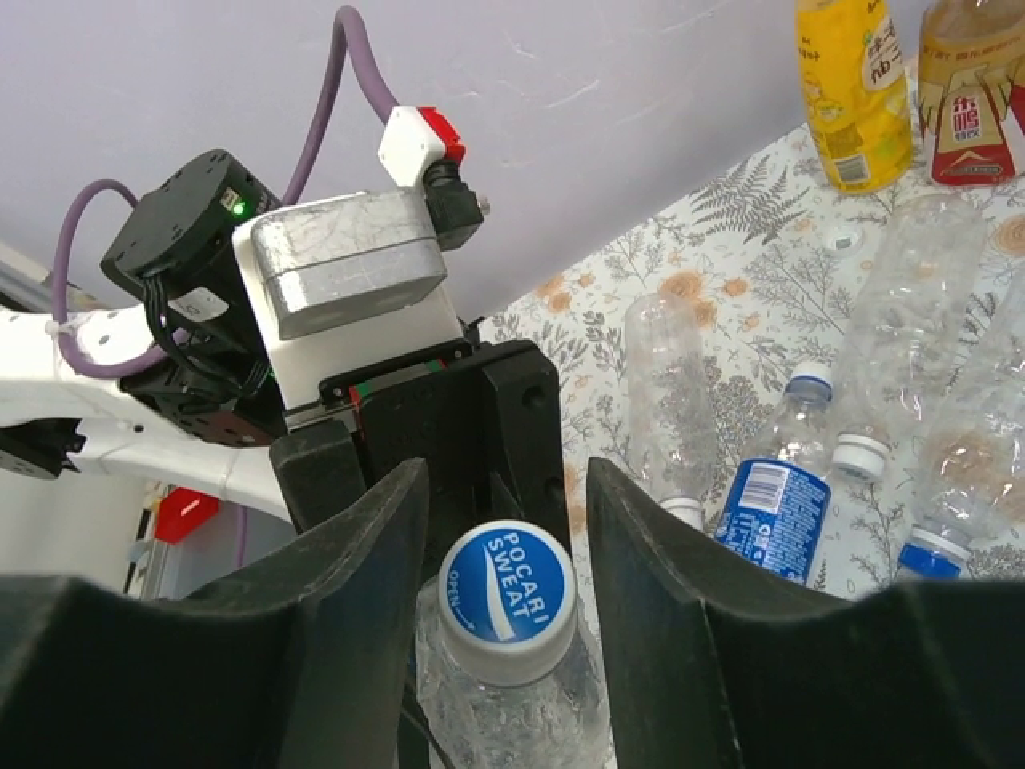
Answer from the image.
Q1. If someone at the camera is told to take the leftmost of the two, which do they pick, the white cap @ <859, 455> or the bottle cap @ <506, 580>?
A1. The bottle cap

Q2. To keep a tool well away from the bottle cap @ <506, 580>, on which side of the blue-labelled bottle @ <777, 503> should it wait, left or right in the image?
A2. Right

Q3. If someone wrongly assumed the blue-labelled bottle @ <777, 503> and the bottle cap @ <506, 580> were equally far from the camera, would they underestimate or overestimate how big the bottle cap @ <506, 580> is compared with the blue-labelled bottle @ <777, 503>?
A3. Overestimate

